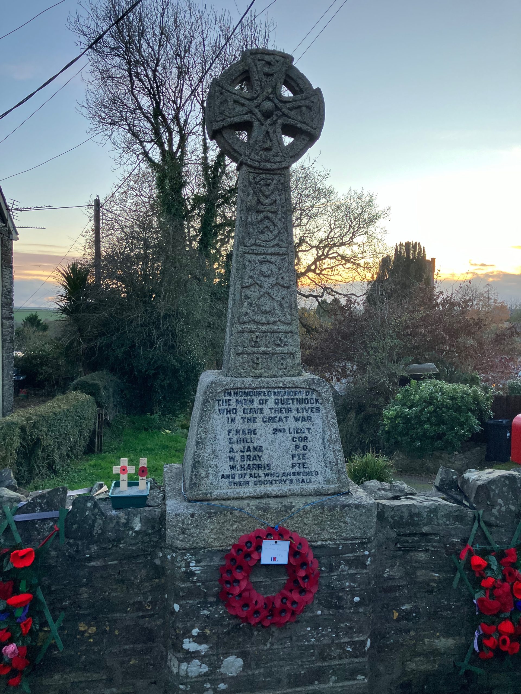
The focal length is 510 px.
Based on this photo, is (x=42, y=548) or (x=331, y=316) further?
(x=331, y=316)

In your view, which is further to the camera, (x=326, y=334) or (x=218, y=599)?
(x=326, y=334)

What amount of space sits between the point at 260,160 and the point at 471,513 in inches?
114

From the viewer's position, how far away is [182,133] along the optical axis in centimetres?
1881

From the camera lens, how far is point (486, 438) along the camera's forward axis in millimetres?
11156

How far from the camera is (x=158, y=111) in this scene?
1870 centimetres

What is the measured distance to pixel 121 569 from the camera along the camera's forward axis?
323 centimetres

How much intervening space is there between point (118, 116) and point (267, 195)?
58.7 feet

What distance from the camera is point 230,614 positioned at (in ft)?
10.4

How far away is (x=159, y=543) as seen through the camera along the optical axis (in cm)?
329

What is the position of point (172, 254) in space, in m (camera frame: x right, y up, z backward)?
(-2.64, 2.79, -15.20)

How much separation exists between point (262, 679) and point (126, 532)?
4.12 ft

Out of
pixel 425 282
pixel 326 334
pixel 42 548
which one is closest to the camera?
pixel 42 548

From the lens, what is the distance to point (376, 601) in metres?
3.44

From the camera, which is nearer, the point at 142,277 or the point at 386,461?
the point at 386,461

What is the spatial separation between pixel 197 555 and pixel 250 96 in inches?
125

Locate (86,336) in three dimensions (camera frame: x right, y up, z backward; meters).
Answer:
(-5.28, 0.32, -15.33)

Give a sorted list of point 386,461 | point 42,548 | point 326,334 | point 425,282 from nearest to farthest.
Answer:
1. point 42,548
2. point 386,461
3. point 326,334
4. point 425,282

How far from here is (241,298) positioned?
353 cm

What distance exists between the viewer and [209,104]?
3.63 meters

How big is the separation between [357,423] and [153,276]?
7.31 metres

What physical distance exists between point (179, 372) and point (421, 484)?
7745 millimetres

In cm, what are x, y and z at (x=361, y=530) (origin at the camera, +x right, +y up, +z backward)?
(66, -121, -332)
